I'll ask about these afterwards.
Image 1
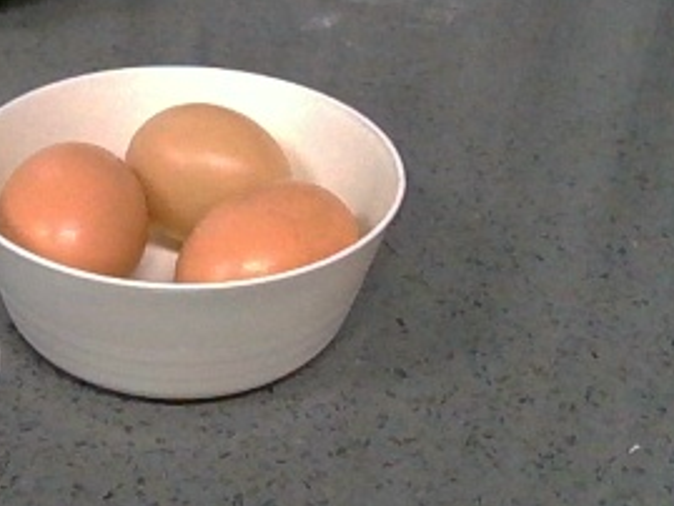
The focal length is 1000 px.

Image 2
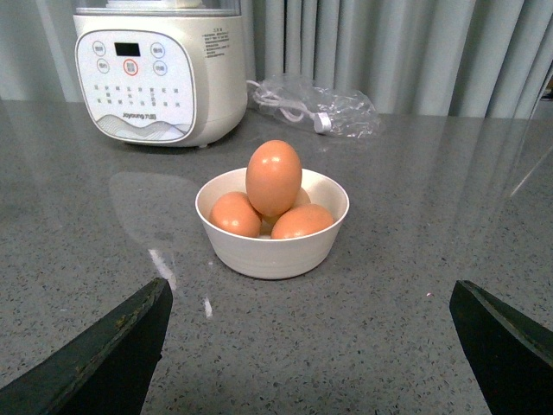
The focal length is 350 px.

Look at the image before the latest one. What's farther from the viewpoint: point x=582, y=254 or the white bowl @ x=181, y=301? point x=582, y=254
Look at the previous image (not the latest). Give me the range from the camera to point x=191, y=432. 9.8 inches
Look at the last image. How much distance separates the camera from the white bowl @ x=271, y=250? 9.1 inches
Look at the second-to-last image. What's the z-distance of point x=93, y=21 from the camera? 18.6 inches
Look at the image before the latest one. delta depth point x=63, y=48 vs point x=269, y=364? 7.5 inches
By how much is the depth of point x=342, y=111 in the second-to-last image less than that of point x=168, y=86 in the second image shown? 4.4 inches
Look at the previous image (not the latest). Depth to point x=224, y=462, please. 9.5 inches
